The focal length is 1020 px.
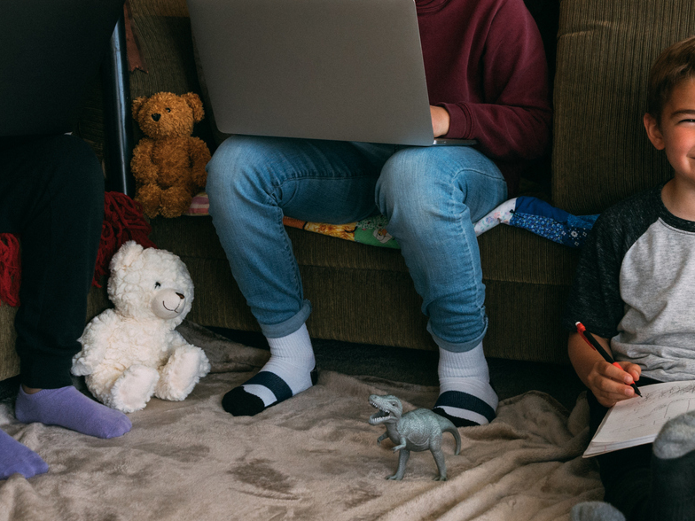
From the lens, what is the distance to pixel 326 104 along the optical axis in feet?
4.42

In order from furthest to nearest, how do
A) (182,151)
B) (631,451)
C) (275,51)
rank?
1. (182,151)
2. (275,51)
3. (631,451)

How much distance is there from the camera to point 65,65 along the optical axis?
4.48 feet

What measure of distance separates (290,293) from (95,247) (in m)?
0.29

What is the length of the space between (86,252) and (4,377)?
0.20m

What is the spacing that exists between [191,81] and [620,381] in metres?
0.93

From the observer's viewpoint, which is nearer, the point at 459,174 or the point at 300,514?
the point at 300,514

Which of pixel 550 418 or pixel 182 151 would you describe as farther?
pixel 182 151

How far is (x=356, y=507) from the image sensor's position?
1134mm

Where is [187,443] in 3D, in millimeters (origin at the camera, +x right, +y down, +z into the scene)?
(-203, 226, 1311)

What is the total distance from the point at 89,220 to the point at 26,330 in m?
0.17

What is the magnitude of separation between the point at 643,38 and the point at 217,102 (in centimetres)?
59

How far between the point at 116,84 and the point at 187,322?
407mm

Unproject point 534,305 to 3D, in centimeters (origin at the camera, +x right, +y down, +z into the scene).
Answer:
(25, 6, 143)

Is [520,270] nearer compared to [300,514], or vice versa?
[300,514]

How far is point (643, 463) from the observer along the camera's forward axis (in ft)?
3.38

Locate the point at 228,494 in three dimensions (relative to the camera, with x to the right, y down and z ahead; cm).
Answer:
(-13, 26, 117)

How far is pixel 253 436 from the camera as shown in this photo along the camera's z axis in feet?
4.37

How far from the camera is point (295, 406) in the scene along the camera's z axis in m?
1.44

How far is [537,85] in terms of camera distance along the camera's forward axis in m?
1.46

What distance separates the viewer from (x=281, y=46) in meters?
1.32

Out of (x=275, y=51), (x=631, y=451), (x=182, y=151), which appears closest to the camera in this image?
(x=631, y=451)

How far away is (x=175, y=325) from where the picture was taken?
151 cm
